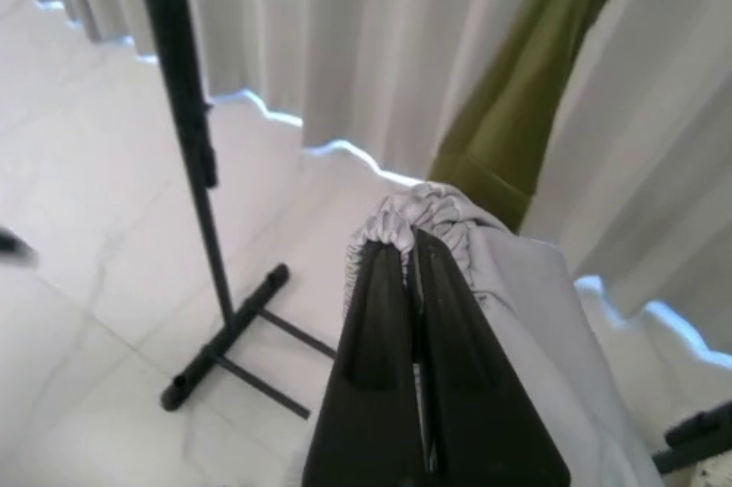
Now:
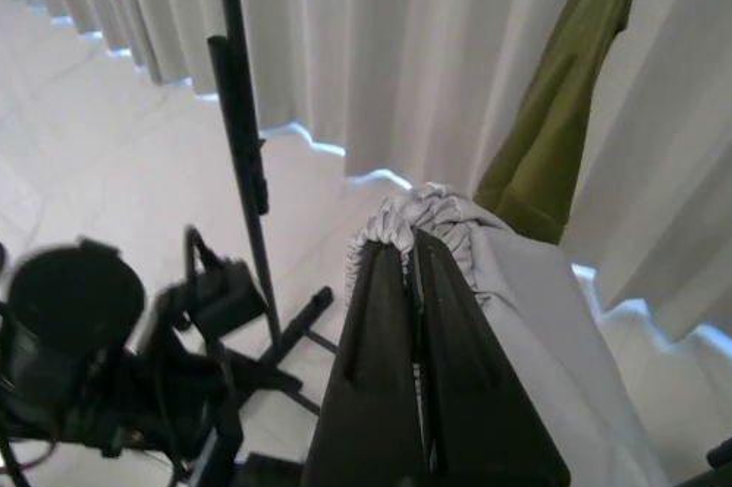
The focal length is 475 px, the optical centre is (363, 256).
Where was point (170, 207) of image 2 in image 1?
[110, 180]
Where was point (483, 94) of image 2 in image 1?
[446, 64]
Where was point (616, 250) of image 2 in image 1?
[575, 227]
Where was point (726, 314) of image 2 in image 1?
[676, 291]
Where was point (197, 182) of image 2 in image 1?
[141, 151]
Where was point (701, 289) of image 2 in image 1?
[655, 267]
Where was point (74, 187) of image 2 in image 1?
[0, 154]
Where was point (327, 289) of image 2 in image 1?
[283, 267]
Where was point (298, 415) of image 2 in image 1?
[253, 398]
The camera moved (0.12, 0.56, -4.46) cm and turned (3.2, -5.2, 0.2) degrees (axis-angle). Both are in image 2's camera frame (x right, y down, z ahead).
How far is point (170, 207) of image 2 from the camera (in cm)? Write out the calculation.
Match in image 1: (110, 180)
Lens distortion: small
With the camera's turn undone = (110, 180) rotated by (-3.2, 5.2, -0.2) degrees = (164, 210)
Disparity in x = 164 − 170 = -6 px, too small to triangulate
Depth by eye ≈ 139.1 cm
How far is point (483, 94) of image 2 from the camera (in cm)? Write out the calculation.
Match in image 1: (446, 64)
Lens distortion: small
With the camera's turn undone = (446, 64) rotated by (-3.2, 5.2, -0.2) degrees = (488, 90)
Disparity in x = 488 − 483 = 5 px, too small to triangulate
Depth by eye ≈ 113.6 cm
